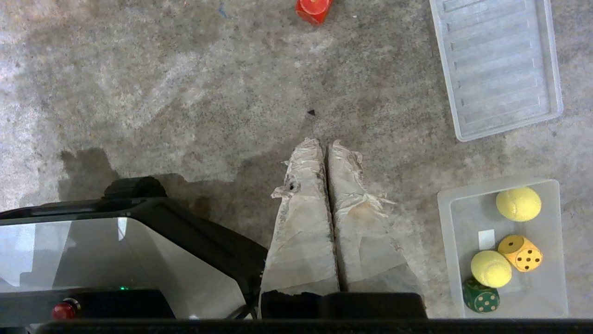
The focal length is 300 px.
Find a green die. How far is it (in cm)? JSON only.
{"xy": [480, 296], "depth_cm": 55.0}
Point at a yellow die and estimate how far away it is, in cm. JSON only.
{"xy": [517, 248], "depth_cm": 53.2}
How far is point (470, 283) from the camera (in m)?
0.578
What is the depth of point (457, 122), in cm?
53.1
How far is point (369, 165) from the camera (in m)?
0.564
